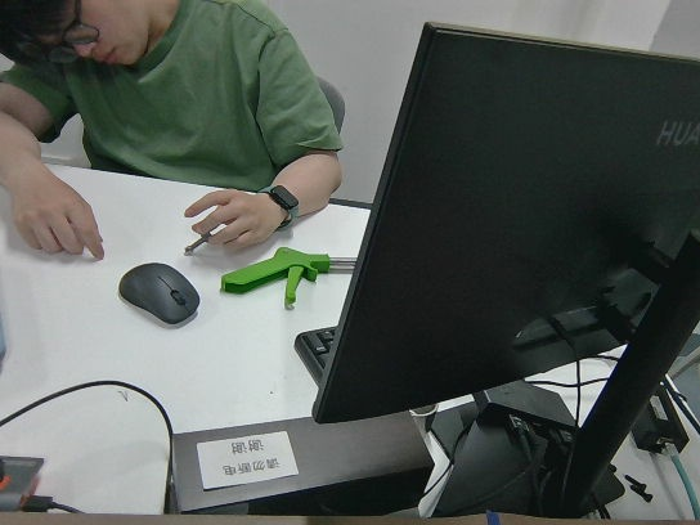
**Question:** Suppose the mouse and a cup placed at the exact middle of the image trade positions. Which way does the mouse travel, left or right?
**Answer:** right

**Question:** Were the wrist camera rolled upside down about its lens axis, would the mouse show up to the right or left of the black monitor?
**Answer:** right

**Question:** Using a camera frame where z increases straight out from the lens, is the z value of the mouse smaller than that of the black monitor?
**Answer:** no

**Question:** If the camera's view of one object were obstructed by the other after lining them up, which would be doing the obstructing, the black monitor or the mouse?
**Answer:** the black monitor

